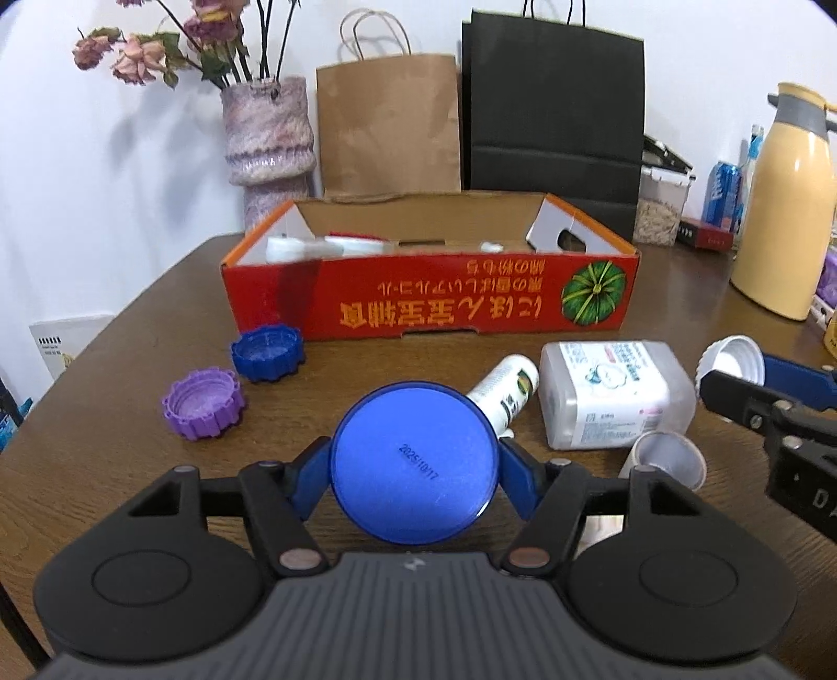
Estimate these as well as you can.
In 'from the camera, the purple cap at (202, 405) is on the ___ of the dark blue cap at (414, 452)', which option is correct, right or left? left
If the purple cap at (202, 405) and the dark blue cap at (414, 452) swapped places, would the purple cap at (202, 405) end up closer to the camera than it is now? yes
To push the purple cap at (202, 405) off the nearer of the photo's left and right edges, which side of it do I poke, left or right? right
